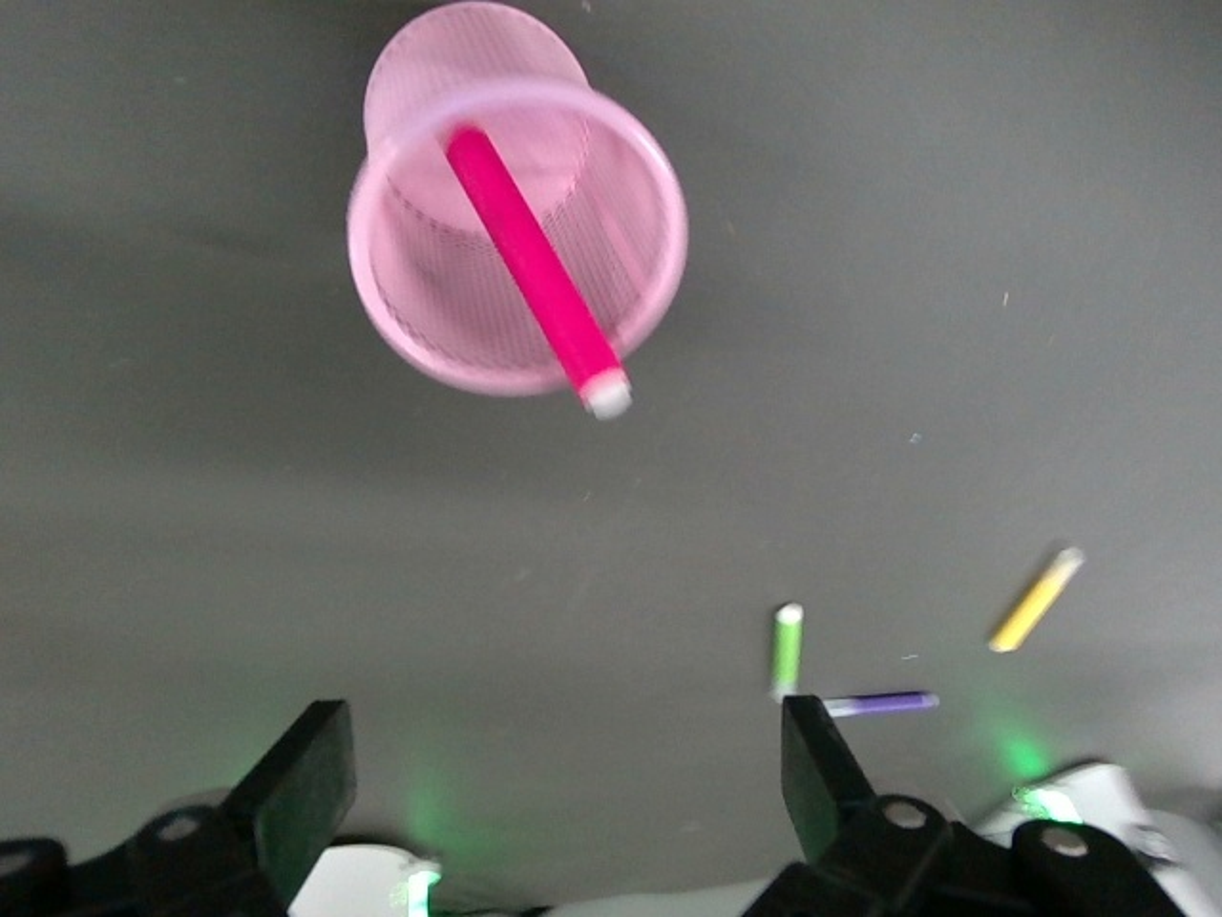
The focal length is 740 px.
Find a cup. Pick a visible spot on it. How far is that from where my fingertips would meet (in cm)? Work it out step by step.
Where the fingertips would meet: pixel (570, 746), depth ≈ 16.4 cm
Cup: pixel (411, 325), depth ≈ 21.4 cm
Forward = object depth − fingertip depth = 21.4 − 16.4 = 5.0 cm
Right of the fingertips ≈ -4.9 cm
Down from the fingertips ≈ -10.3 cm
Straight-line distance = √(forward² + right² + down²) = √(5.0² + (-4.9)² + (-10.3)²) = 12.5 cm
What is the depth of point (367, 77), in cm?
24.3
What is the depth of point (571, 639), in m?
0.496
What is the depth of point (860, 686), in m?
0.664
